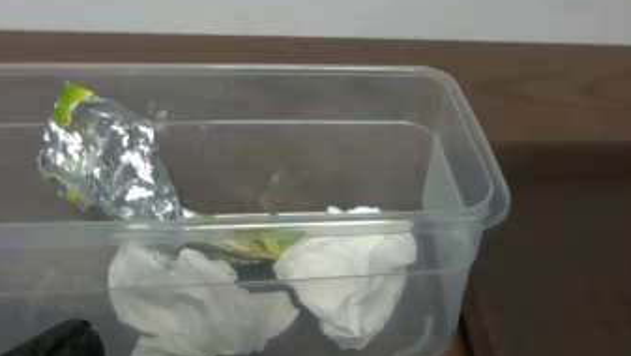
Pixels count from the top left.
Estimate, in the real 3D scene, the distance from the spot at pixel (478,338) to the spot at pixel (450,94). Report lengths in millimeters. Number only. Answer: 123
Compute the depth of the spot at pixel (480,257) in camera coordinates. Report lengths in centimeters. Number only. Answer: 34.9
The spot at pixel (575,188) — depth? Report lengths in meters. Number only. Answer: 0.404
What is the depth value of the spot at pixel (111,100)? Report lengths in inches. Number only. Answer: 13.0
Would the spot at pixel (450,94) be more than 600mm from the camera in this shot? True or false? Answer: False
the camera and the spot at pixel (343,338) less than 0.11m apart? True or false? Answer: False
